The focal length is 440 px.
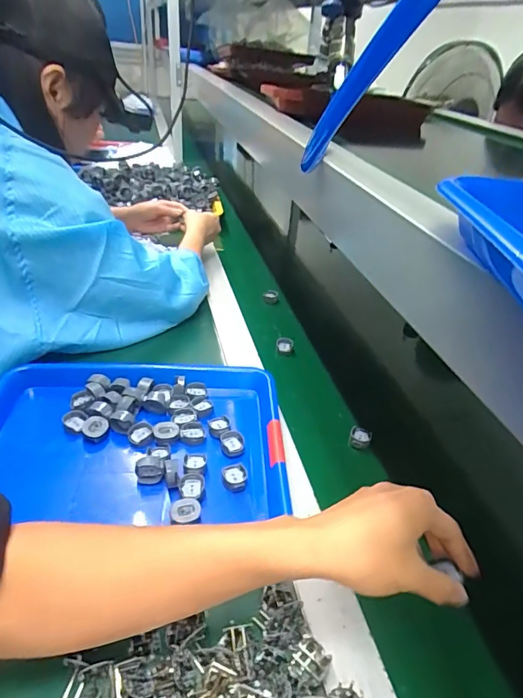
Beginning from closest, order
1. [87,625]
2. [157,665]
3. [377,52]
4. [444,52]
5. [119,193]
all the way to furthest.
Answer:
[377,52], [87,625], [157,665], [119,193], [444,52]

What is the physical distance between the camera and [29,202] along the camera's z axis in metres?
0.542

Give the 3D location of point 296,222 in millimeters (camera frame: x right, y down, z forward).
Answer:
(128, -468, 1634)

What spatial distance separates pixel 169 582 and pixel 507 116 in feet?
3.630

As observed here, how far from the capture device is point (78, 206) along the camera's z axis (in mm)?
560

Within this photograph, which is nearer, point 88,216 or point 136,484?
point 136,484

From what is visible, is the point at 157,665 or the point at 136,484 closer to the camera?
the point at 157,665

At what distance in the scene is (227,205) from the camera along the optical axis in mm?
1266

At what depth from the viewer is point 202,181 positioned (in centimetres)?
119.7

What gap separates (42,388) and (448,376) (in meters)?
1.348

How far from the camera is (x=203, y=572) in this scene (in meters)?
0.289

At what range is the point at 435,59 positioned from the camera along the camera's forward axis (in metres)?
1.375

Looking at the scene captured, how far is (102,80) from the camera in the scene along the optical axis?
640mm

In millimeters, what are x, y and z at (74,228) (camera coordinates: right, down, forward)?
(-232, -149, 550)

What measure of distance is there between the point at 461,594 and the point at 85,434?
386 mm

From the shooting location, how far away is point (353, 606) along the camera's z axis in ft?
1.236

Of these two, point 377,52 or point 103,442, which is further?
point 103,442

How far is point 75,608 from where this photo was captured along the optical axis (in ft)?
0.898

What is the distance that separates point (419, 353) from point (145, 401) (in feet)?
3.948

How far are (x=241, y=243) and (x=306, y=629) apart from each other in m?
0.927

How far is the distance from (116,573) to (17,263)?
424 mm

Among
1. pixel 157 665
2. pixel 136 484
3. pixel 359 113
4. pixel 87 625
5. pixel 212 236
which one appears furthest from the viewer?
pixel 212 236

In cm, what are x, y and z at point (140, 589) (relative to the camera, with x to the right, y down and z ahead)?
(-7.7, 15.3, 28.1)
